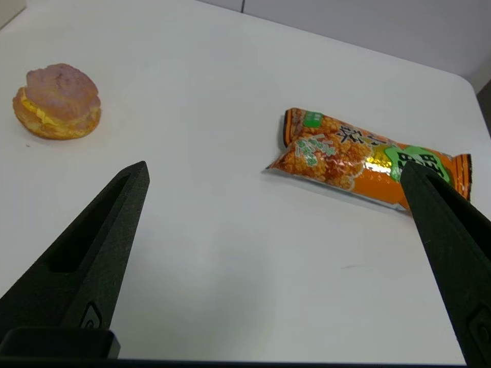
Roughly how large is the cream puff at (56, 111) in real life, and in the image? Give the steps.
True size ≈ 7.2 cm
Endpoints: (53, 64), (59, 140)
Apparent size = √((59 - 53)² + (140 - 64)²) = 76 px
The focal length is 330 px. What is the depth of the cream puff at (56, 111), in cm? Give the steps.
Distance from the camera = focal length × true size / apparent size = 330 × 7.2 / 76 = 31.3 cm
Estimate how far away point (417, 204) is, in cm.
10.8
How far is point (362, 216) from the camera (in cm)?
34.4
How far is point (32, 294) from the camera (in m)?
0.067
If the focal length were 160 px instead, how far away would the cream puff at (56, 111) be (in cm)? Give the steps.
Distance from the camera = focal length × true size / apparent size = 160 × 7.2 / 76 = 15.2 cm
